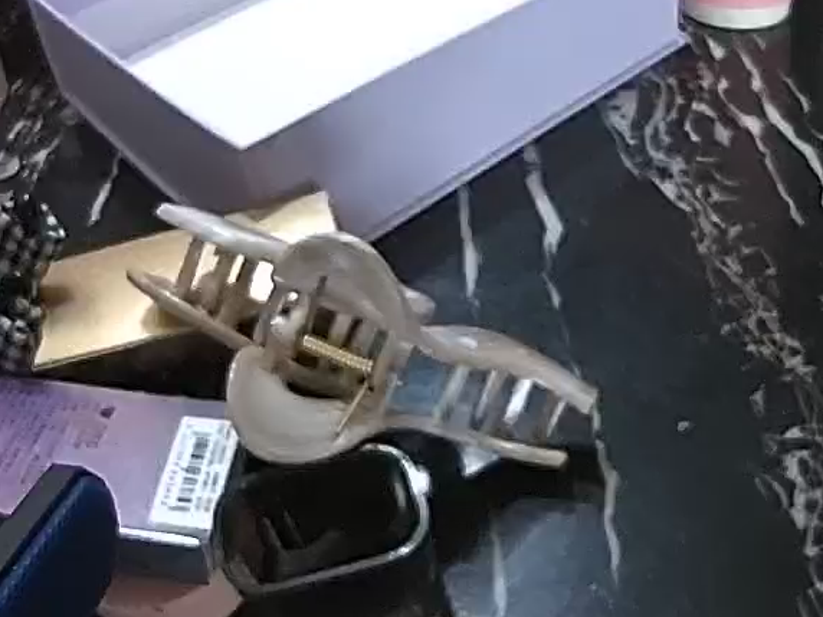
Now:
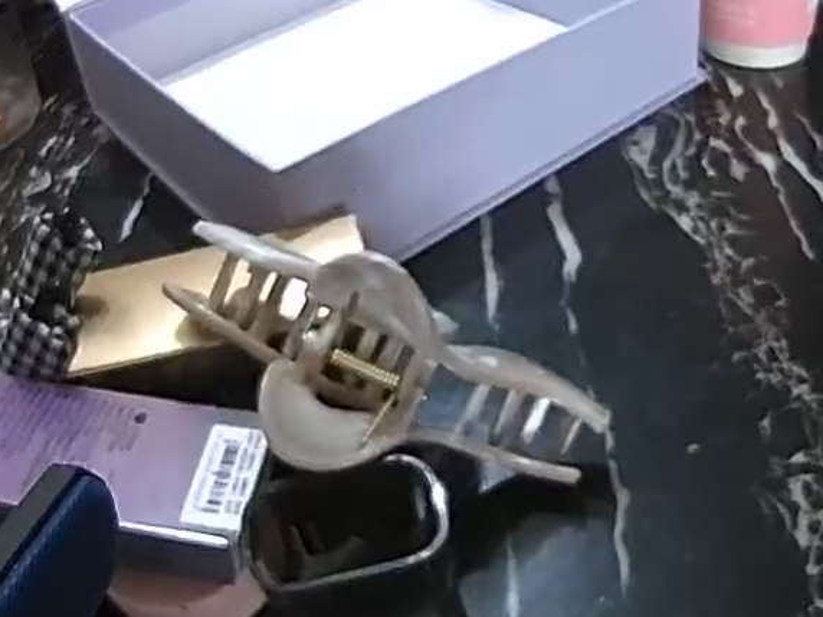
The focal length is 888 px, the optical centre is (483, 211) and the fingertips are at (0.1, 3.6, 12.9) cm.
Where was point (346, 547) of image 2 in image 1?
[324, 541]
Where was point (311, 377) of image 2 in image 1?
[281, 364]
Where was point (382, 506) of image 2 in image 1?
[357, 492]
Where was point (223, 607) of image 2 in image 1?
[198, 608]
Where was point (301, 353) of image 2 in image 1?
[270, 339]
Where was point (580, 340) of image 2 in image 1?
[563, 313]
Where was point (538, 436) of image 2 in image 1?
[522, 418]
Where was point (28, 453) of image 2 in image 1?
out of view
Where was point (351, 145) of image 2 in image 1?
[321, 120]
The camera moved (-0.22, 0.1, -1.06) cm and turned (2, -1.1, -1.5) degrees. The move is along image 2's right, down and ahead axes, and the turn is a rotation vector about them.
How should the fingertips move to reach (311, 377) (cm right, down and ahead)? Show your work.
Match in image 1: (281, 364)
Lens distortion: too large to triangulate
Estimated depth ≈ 20.4 cm
Right of the camera ≈ -4.1 cm
Down from the camera ≈ 3.9 cm
Offset = (right, down, depth) - fingertips = (-4.1, 3.9, 20.4) - (0.1, 3.6, 12.9) = (-4.2, 0.3, 7.5) cm
Is that point where the fingertips would close? no
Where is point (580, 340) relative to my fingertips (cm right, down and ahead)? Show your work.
Match in image 1: (563, 313)
Lens distortion: small
With the camera's turn undone = (563, 313) rotated by (-2, 1.1, 1.5) degrees = (578, 347)
Shift in y = 347 - 340 = 7 px, too small to triangulate
Estimated depth ≈ 28.4 cm
Right of the camera = (x - centre x) × depth / focal length = (580 - 483) × 28.4 / 888 = 3.1 cm
Down from the camera = (y - centre y) × depth / focal length = (340 - 211) × 28.4 / 888 = 4.1 cm
Offset = (right, down, depth) - fingertips = (3.1, 4.1, 28.4) - (0.1, 3.6, 12.9) = (3.0, 0.5, 15.5) cm
Is that point where the fingertips would close? no
